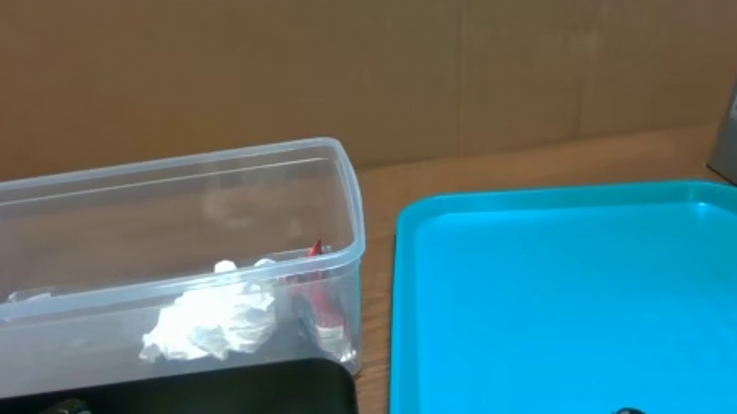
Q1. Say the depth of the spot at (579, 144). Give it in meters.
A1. 0.627

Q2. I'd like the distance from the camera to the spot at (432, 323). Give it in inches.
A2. 14.2

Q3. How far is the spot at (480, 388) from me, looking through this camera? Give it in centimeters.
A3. 30.7

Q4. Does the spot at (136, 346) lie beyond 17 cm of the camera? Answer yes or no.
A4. Yes.

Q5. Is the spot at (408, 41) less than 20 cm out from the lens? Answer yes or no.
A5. No.

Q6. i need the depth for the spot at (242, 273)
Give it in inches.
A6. 10.5

